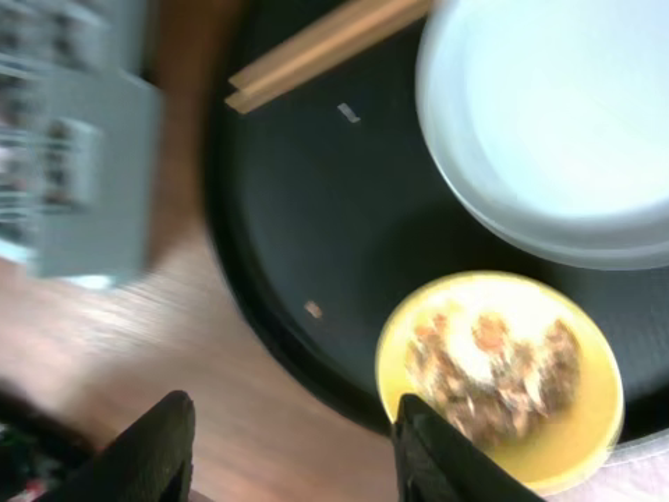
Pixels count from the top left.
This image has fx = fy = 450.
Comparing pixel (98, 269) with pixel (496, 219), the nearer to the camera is pixel (496, 219).
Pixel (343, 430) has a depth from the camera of 33.9 centimetres.
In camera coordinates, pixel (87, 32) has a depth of 28.8 centimetres.
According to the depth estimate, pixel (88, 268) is 32.7 centimetres from the camera.
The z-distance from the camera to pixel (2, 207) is 40.3 centimetres.
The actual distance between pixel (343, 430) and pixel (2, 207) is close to 37.6 centimetres.
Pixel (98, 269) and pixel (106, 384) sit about 14.2 centimetres from each other.
